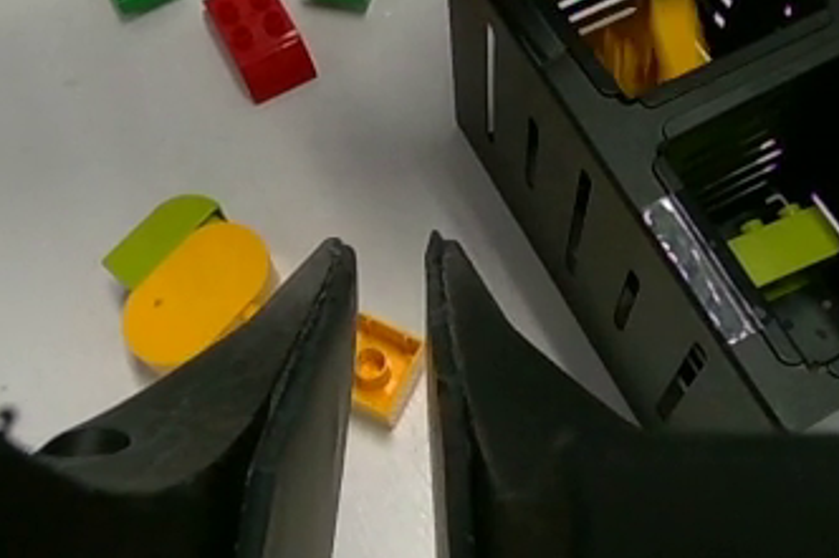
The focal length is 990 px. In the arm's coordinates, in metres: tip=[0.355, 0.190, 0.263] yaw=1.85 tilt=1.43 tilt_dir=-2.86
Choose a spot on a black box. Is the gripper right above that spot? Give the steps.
Black box: at (817, 112)
Where the gripper would land: (430, 543)
Gap right in the image ~ 0.131 m
Gap up in the image ~ 0.120 m
Image right, in the arm's axes = (cos(yaw), sin(yaw)) = (cos(1.85), sin(1.85)) = (-0.276, 0.961)
Image up, in the arm's axes = (-sin(yaw), cos(yaw)) = (-0.961, -0.276)
Move = gap right * image right + gap up * image up = 0.131 * (-0.276, 0.961) + 0.120 * (-0.961, -0.276) = (-0.151, 0.093) m
New position = tip + move = (0.355, 0.190) + (-0.151, 0.093) = (0.204, 0.283) m
Length of the move = sqrt((-0.151)**2 + 0.093**2) = 0.177 m
Lined up (within 0.02 m)? 0.177 >= 0.02, so no
